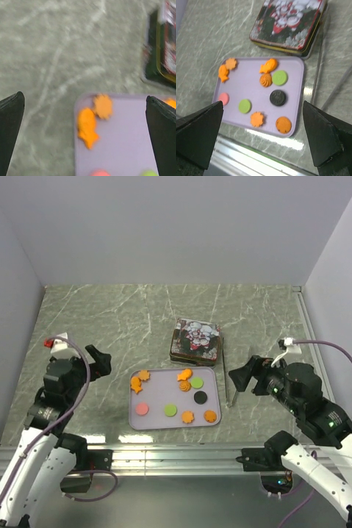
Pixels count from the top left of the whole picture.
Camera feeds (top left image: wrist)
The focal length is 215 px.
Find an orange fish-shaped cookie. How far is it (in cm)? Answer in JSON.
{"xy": [88, 128], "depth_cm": 33.6}
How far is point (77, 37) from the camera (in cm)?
39.8
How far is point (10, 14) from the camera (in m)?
0.355
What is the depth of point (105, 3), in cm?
45.2
